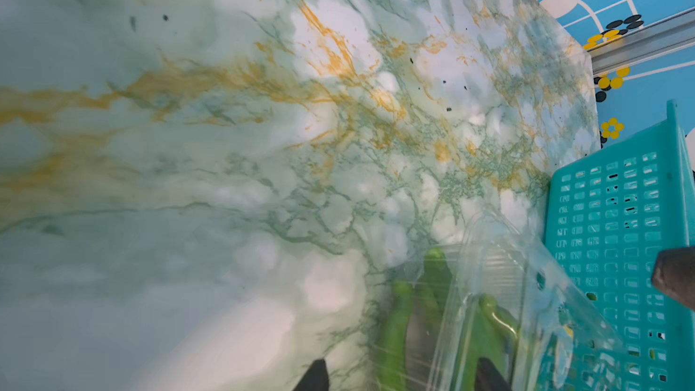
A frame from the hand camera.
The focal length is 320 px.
### After going 20cm forward, am I still short of the teal basket seen at <624, 210>? Return a boolean.
false

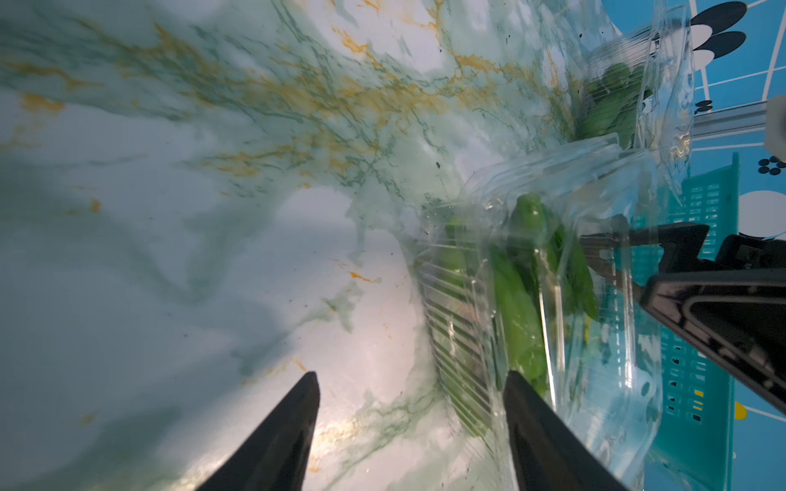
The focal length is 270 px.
### After going 2.4cm forward, am I still short of the teal basket seen at <692, 447>? Return a boolean.
true

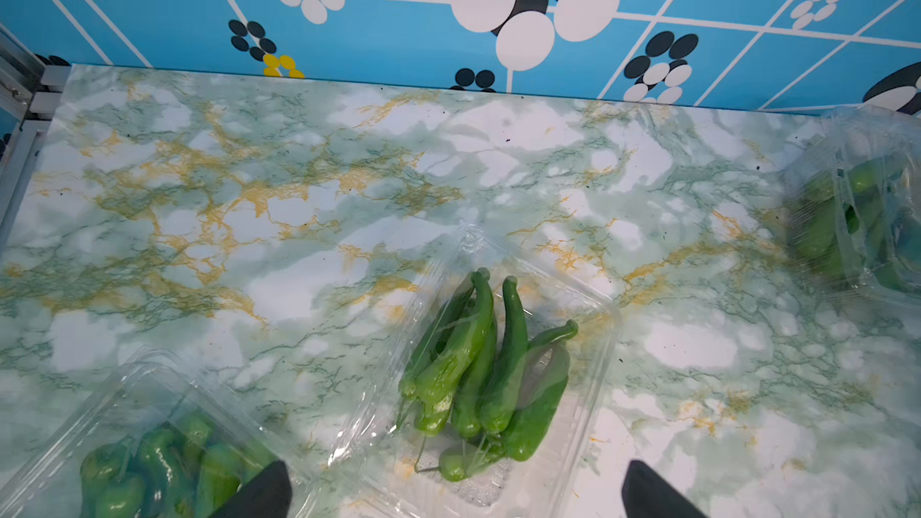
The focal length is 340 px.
### After going 20cm forward, am I still short of the container seen at <489, 517>? Return a boolean.
false

